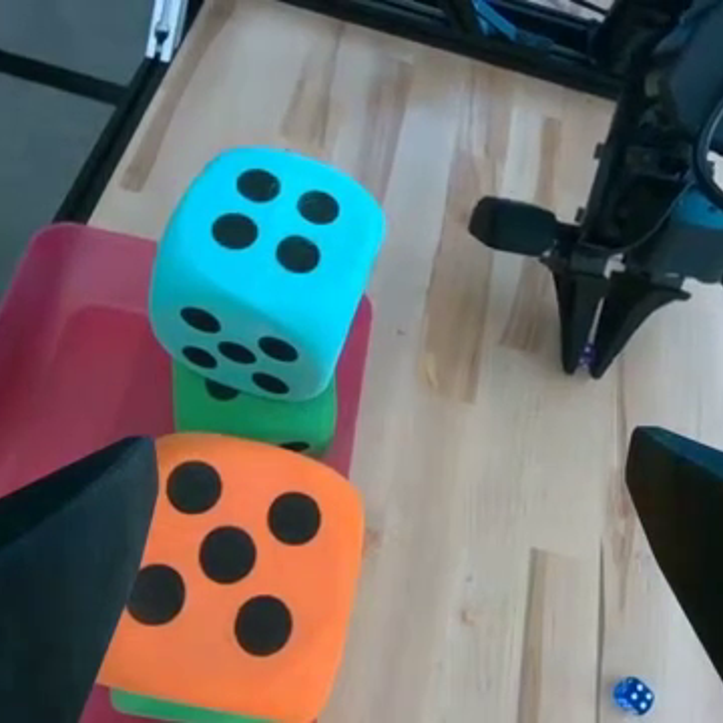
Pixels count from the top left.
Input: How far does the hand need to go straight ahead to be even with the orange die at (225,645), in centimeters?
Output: 4.9 cm forward.
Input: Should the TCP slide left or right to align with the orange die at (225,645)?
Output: Pretty sure it's left.
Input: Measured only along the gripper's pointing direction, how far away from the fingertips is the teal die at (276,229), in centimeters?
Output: It's 15.8 cm.
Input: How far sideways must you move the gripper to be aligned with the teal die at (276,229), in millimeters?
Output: About 38 mm left, I think.
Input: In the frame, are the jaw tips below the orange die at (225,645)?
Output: No.
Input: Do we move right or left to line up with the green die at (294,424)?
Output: Left, no doubt.
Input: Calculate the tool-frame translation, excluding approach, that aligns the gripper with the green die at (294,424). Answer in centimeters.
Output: Shift 3.5 cm left and 8.2 cm down.
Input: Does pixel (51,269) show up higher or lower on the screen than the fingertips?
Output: Pixel (51,269) is higher in the image.
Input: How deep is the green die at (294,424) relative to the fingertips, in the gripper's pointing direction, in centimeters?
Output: 18.3 cm more.
